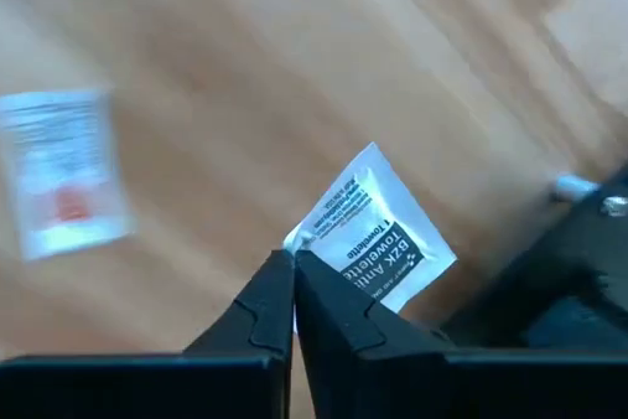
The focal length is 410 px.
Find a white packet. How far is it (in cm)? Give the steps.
Position in the image: (51, 123)
Edges: (46, 91), (80, 248)
Span in the image = sqrt((80 - 46)**2 + (248 - 91)**2) = 161 px
Physical span ~ 6.4 cm
Depth = focal length * physical span / span in the image = 410 * 6.4 / 161 = 16.3 cm
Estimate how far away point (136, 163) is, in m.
0.160
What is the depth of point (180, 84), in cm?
15.1
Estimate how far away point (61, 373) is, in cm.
3.6
